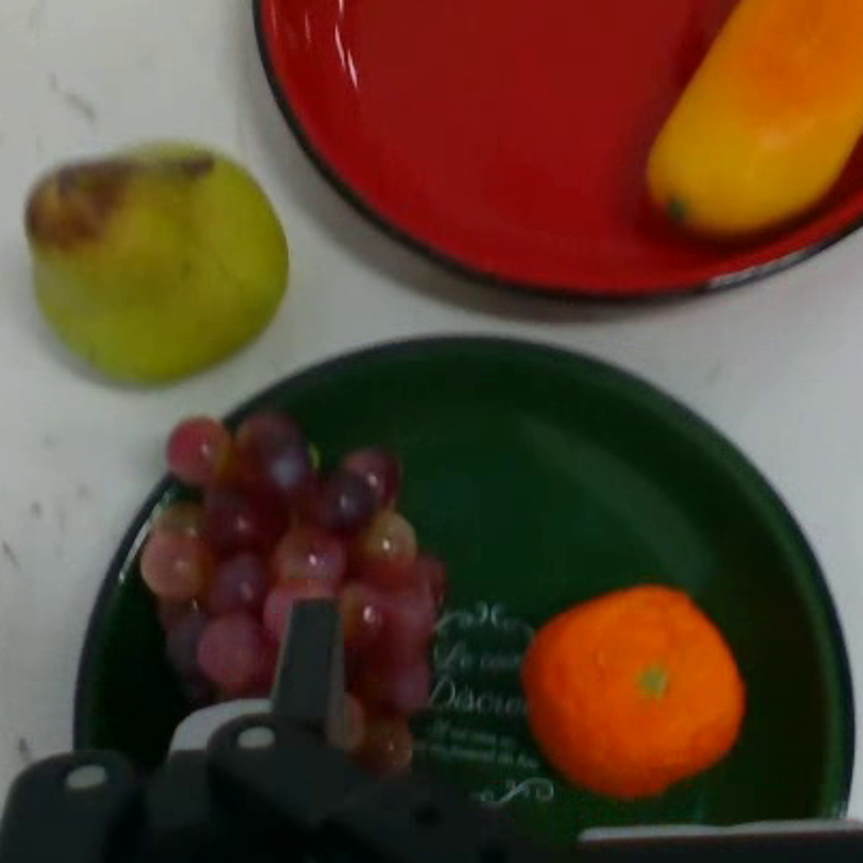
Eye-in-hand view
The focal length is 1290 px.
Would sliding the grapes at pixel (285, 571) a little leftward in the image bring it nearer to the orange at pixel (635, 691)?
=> no
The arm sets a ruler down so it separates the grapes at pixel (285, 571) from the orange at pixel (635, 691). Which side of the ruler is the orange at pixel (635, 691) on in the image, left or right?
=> right
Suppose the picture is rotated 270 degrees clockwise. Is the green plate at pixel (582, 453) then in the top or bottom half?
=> top
